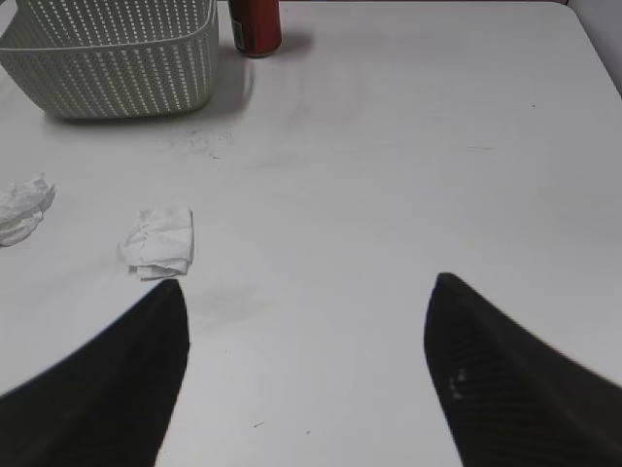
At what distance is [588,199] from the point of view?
1.318 ft

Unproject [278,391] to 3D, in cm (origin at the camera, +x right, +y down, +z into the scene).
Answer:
(-2.2, 11.3, 30.8)

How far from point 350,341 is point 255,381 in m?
0.07

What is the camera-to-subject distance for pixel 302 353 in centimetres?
32.4

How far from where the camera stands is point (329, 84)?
1.705 feet

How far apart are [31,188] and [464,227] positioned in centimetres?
37.0

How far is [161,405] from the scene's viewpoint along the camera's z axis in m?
0.10

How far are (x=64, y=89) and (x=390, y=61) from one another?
0.34 meters

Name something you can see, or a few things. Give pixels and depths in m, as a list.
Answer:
- basket (112, 58): 0.416 m

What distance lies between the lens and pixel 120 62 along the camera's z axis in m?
0.42

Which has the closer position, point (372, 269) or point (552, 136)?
point (372, 269)

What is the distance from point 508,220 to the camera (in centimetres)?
39.1

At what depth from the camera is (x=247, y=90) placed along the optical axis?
0.52 metres

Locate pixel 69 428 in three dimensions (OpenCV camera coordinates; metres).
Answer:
(-0.032, 0.028, 0.063)

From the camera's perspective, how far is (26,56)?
0.42 meters

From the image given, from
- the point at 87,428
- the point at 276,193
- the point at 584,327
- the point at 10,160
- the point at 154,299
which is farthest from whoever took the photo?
the point at 10,160

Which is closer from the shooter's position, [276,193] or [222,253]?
[222,253]

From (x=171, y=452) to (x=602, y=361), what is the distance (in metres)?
0.28
